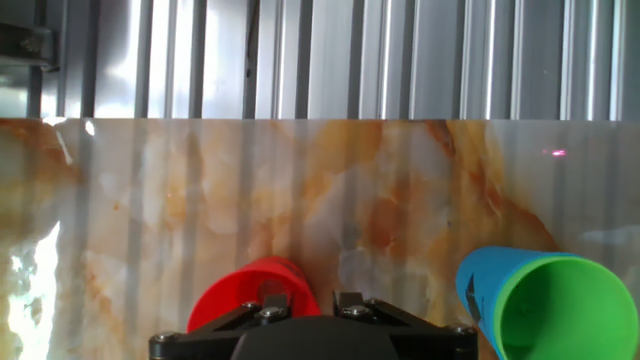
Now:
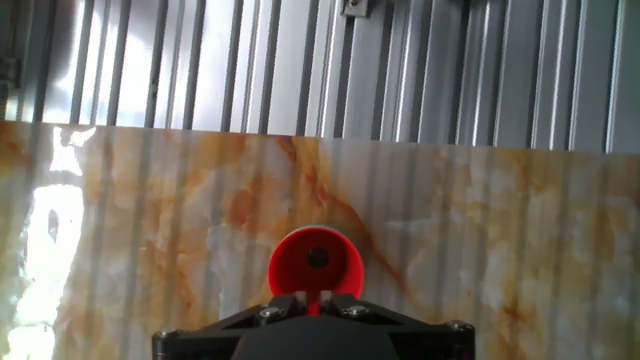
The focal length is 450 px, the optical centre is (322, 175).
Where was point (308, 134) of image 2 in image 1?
[468, 115]
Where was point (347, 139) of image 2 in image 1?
[522, 119]
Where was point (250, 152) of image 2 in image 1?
[390, 145]
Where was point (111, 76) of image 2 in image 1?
[190, 49]
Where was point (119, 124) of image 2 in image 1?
[206, 116]
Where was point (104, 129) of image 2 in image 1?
[186, 124]
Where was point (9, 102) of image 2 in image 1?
[45, 91]
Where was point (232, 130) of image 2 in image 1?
[363, 116]
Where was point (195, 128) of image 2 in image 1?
[312, 116]
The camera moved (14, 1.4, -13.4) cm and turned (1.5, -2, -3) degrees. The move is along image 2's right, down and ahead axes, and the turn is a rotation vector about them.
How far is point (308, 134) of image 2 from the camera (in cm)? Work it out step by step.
Match in image 1: (468, 115)
Lens distortion: small
Without the rotation = (468, 115) rotated by (-1.5, 2, 3) degrees = (488, 134)
Disparity in x = 488 - 308 = 180 px
Pixels from centre = 488 - 322 = 166 px
Depth = (focal length · move right - pixels from centre · move ahead) / disparity = (450 · 14 - 166 · (-13.4)) / 180 = (6300 - (-2224.4)) / 180 = 8524.4 / 180 = 47.4 cm
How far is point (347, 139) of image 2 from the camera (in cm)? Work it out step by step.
Match in image 1: (522, 119)
Lens distortion: small
Without the rotation = (522, 119) rotated by (-1.5, 2, 3) degrees = (543, 141)
Disparity in x = 543 - 347 = 196 px
Pixels from centre = 543 - 322 = 221 px
Depth = (focal length · move right - pixels from centre · move ahead) / disparity = (450 · 14 - 221 · (-13.4)) / 196 = (6300 - (-2961.4)) / 196 = 9261.4 / 196 = 47.3 cm
